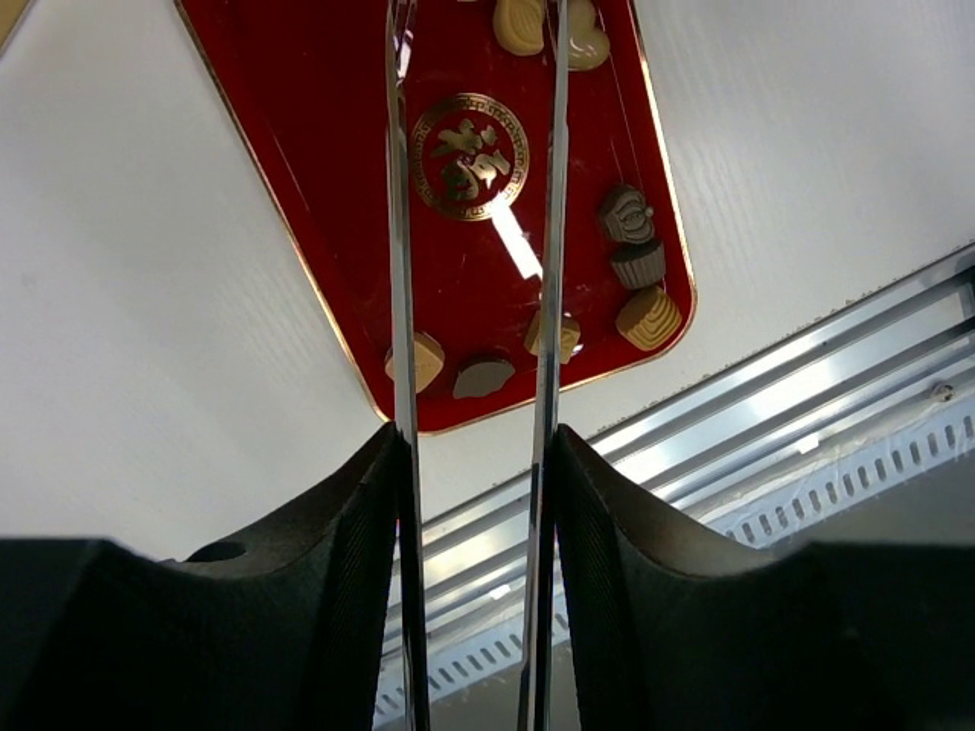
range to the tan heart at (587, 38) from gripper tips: 19 cm.
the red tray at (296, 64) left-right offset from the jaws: 8 cm left.
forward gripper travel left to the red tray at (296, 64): 18 cm.
